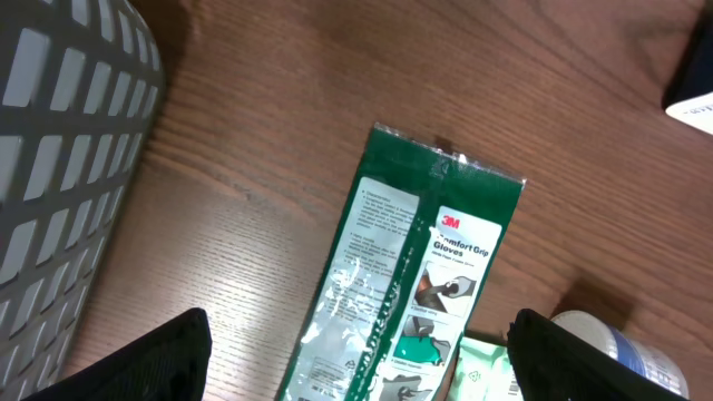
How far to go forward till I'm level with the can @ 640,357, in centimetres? Roughly 13.2 cm
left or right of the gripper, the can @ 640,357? Right
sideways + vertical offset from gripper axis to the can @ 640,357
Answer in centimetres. Right by 22.5 cm, then down by 16.6 cm
